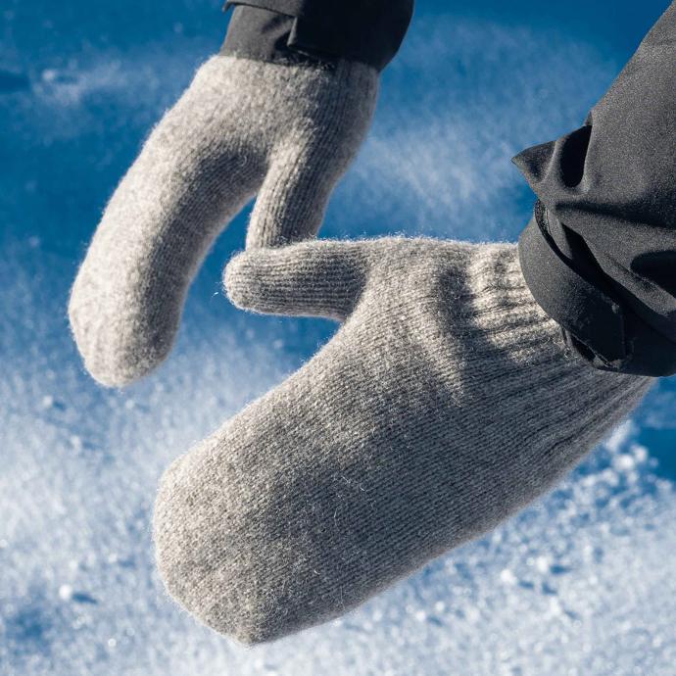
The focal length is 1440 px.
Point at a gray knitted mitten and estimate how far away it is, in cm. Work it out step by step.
Pixel: (377, 430)
Edges: (173, 595), (534, 305)
Size in pixels = sqrt((534 - 173)^2 + (595 - 305)^2) = 463 px
Physical size: about 22.0 cm
Distance = focal length * physical size / size in pixels = 1440 * 22.0 / 463 = 68.4 cm
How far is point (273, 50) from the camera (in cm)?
76.7
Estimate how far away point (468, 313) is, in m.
0.694
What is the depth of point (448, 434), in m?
0.677
